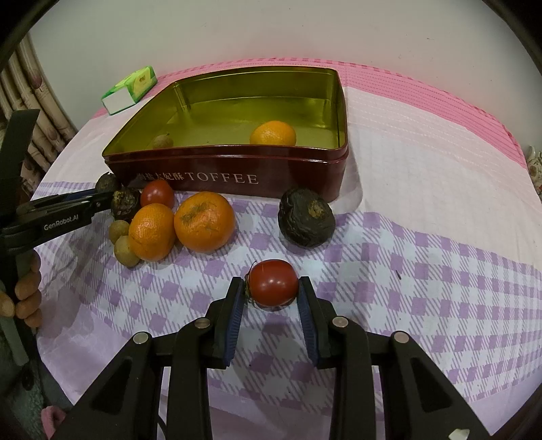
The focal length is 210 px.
Query: Is the separation between pixel column 437, row 315 and the camera under 20 cm? Reply YES or NO.
Result: YES
Query: What's the distance from my viewpoint to pixel column 337, row 101? Round it.
Result: The distance from the camera to pixel column 337, row 101 comes out to 19 cm.
Query: Pixel column 281, row 315 is how far from the camera? Round it.
Result: The depth of pixel column 281, row 315 is 12 cm.
Query: Looking at this photo, is pixel column 285, row 252 farther from the camera than pixel column 274, row 269? Reply YES or NO.
Result: YES
Query: Report the point-to-point distance between pixel column 285, row 252 and pixel column 291, row 197. Round it.
Result: distance from pixel column 285, row 252 to pixel column 291, row 197 is roughly 4 cm
Query: How far back from the lens is pixel column 291, row 197? Round it.
Result: In camera coordinates, pixel column 291, row 197 has a depth of 13 cm.
